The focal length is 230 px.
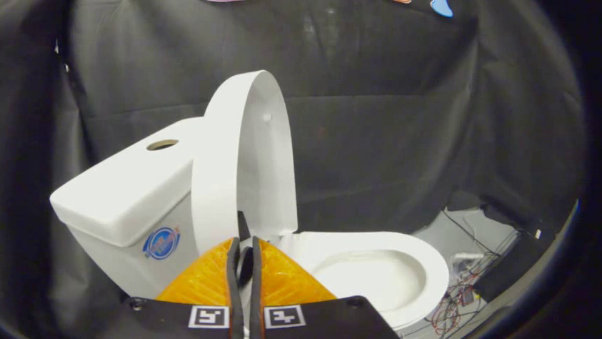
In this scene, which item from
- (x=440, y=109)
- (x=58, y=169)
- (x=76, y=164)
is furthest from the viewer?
(x=440, y=109)

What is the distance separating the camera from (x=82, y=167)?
1.172ft

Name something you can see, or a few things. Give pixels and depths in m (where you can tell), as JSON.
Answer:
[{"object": "cistern", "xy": [124, 193], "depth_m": 0.157}, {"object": "toilet lid", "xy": [252, 157]}]

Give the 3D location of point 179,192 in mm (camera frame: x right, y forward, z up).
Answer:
(-120, 211, -29)

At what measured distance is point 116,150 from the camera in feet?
1.569

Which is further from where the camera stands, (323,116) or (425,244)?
(323,116)

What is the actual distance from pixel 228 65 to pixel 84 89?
39.9 cm

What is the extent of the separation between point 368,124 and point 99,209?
71.7 centimetres

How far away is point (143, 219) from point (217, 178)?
0.328 ft

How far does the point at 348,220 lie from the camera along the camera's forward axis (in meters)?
0.872

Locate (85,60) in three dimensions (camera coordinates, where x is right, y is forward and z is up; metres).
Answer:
(-0.523, 0.331, 0.312)

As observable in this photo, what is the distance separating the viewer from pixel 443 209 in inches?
44.75

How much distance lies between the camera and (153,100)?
478 millimetres

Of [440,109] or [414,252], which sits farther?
[440,109]

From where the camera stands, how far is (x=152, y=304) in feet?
0.190

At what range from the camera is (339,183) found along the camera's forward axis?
2.547ft

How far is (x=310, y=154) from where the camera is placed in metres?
0.693

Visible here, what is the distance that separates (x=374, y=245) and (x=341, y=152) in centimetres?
35.4
